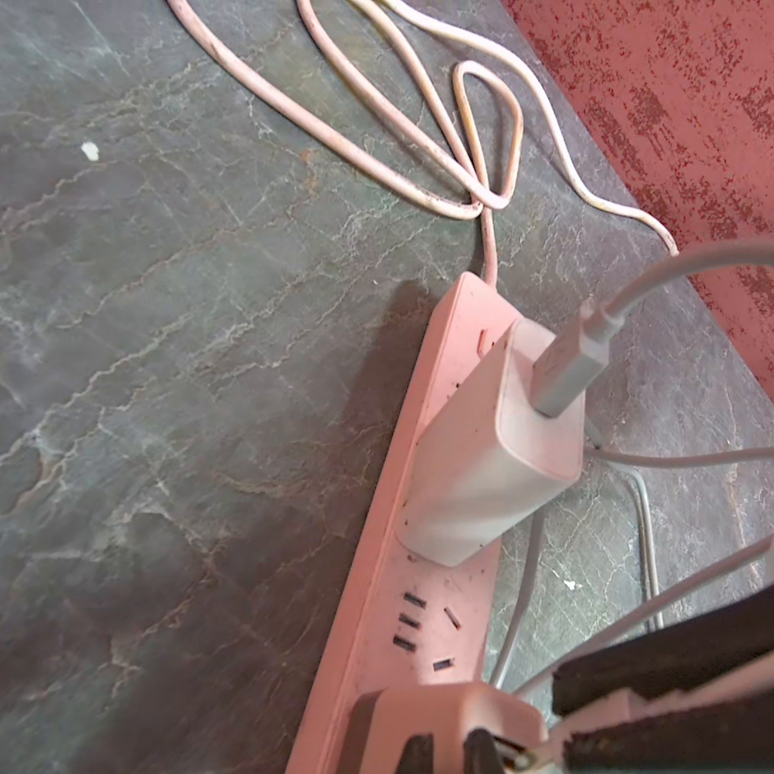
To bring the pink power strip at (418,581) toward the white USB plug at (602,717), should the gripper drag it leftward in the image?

No.

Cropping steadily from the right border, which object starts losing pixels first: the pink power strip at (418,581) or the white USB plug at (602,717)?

The white USB plug.

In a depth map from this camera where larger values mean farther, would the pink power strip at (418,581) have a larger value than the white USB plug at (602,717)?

Yes.

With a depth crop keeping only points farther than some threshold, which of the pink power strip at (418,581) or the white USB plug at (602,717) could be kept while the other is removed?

The pink power strip.

